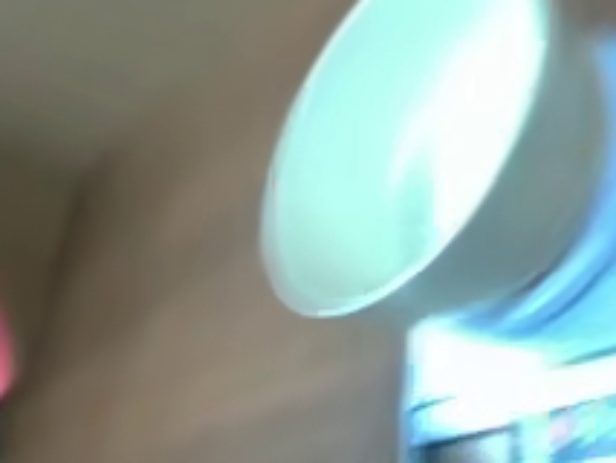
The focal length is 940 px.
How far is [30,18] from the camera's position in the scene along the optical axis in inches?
34.73

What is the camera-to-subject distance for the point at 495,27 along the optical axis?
40.6 cm

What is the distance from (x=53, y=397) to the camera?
0.916m

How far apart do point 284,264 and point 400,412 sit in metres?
0.114

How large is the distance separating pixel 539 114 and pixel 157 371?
1.606ft

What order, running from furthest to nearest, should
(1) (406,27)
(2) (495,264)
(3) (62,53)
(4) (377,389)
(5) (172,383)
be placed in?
(3) (62,53) > (5) (172,383) > (4) (377,389) > (1) (406,27) > (2) (495,264)

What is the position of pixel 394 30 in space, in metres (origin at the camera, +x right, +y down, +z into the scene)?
(0.041, -0.094, 0.432)

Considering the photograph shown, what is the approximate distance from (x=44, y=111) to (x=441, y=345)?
0.713 m

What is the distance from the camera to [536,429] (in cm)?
36.2

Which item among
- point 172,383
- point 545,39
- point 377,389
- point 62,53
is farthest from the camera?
point 62,53

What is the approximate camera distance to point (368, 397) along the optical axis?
49.6cm

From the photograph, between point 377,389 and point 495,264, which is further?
point 377,389

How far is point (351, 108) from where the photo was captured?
447mm

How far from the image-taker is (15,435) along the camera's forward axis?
979 mm

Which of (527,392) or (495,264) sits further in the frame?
(527,392)

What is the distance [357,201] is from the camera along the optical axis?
1.452ft

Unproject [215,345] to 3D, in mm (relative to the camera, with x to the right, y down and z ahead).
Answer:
(-63, 78, 669)

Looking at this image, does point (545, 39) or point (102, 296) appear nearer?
point (545, 39)

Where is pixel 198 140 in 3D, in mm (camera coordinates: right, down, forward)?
(-97, -83, 846)

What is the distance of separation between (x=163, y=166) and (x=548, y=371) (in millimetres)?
592

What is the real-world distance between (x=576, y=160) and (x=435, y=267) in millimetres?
64

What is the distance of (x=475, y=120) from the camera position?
0.430 metres

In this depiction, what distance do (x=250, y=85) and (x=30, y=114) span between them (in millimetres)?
345
